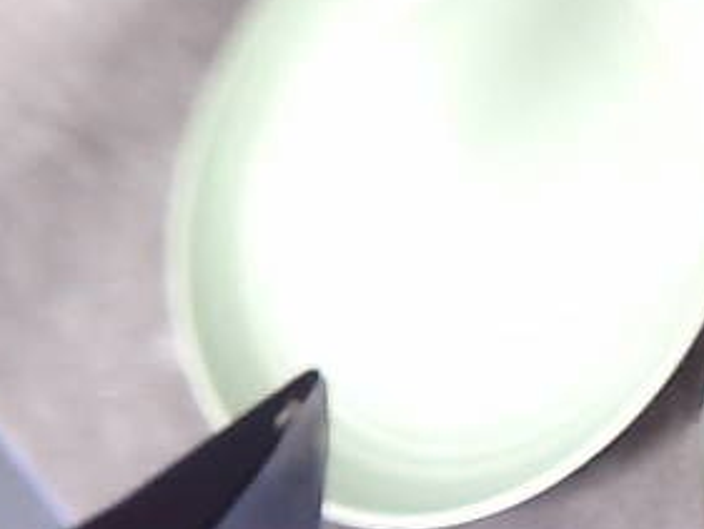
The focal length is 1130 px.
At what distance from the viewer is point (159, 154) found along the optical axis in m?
0.447

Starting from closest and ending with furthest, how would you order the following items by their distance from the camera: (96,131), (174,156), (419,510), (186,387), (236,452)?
(236,452), (419,510), (186,387), (174,156), (96,131)

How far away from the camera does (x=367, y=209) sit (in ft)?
1.203

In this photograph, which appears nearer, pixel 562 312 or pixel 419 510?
pixel 419 510

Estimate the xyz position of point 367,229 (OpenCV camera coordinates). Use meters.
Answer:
(0.005, -0.011, 0.365)

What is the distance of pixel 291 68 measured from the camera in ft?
1.254

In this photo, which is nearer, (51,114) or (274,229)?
(274,229)

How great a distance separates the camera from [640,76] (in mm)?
312

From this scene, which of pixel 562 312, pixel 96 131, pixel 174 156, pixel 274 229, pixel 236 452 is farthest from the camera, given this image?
pixel 96 131

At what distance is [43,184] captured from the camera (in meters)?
0.489

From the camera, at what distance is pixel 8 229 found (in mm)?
497

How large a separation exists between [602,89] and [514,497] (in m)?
0.121

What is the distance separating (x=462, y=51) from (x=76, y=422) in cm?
20.0

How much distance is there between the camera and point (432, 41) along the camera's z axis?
367mm

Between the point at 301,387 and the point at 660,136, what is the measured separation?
204 mm

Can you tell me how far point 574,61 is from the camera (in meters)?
0.329

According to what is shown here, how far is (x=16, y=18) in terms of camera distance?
0.537 meters

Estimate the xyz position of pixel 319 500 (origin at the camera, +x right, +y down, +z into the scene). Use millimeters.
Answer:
(-3, 25, 126)

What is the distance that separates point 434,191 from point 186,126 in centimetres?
13.0

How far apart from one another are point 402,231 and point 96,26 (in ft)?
0.680

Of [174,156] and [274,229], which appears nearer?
[274,229]

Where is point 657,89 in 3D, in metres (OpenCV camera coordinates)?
(0.085, -0.049, 0.306)

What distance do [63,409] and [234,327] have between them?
0.109 metres
